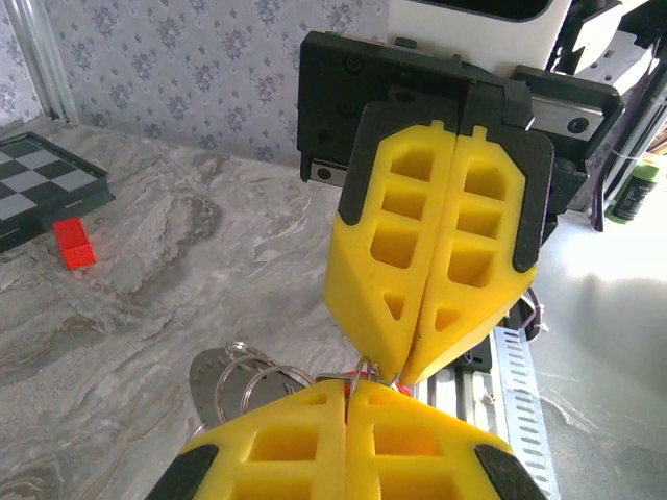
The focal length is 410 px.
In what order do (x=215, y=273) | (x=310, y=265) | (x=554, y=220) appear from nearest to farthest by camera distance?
(x=554, y=220) → (x=215, y=273) → (x=310, y=265)

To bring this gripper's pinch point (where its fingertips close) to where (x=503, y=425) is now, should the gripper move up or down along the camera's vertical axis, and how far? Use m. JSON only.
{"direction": "down", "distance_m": 0.136}

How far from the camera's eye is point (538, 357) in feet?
1.527

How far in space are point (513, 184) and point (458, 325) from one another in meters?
0.040

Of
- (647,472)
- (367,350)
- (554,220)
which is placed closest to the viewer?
(367,350)

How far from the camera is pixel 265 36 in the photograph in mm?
667

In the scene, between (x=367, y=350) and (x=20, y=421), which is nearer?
(x=367, y=350)

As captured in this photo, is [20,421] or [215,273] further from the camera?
[215,273]

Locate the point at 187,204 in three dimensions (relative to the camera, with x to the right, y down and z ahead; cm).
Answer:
(-22.2, -6.7, 59.7)

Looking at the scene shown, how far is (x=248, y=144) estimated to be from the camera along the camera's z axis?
2.606 feet

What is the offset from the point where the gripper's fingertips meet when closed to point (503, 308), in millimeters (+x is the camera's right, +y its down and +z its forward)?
(38, -21, 3)

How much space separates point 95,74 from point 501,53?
86.0 centimetres

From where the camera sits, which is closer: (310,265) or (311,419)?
(311,419)

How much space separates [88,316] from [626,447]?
0.562 meters

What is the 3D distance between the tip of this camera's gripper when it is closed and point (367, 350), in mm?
15

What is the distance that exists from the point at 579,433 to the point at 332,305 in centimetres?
41.1

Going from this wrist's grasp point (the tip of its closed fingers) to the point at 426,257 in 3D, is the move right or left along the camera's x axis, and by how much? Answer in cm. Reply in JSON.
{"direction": "right", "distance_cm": 1.9}

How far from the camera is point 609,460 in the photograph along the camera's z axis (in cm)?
38.2

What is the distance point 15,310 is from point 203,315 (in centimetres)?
19.2

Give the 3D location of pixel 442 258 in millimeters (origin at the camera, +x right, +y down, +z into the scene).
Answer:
(24, 2, 96)

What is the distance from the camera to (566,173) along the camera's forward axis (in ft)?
0.451

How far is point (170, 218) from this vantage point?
570mm

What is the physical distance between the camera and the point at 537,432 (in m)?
0.395

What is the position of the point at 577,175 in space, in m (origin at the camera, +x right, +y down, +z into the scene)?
(0.081, -0.025, 0.137)

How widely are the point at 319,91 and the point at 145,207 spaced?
52.5cm

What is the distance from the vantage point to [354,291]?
9.6 centimetres

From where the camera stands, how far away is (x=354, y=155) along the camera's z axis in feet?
0.343
